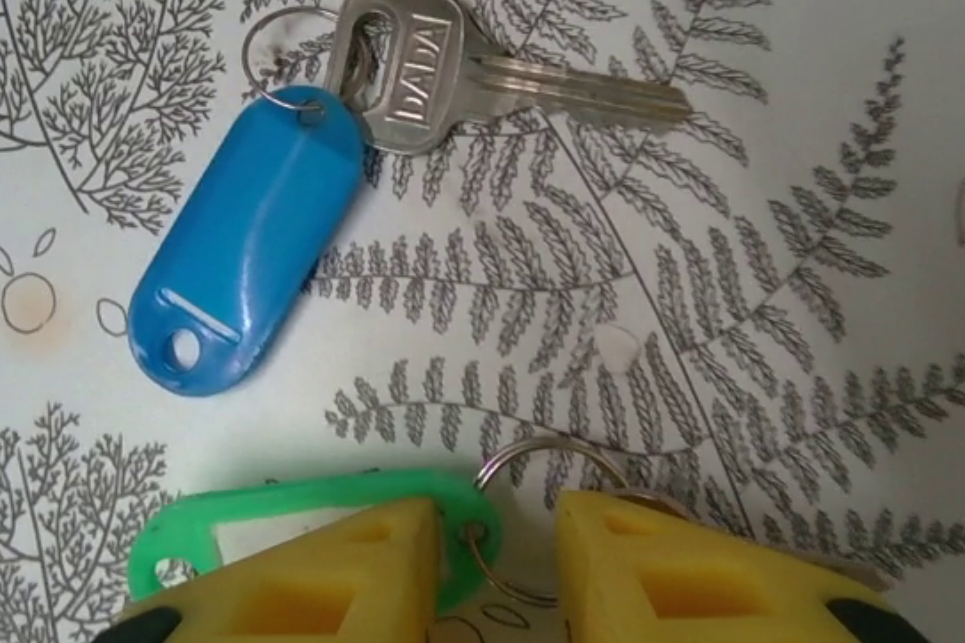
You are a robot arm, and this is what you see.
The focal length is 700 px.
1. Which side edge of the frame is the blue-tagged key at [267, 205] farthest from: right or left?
right
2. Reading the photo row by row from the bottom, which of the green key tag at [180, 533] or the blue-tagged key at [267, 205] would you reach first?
the green key tag
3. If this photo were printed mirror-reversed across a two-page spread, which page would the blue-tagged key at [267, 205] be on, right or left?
right
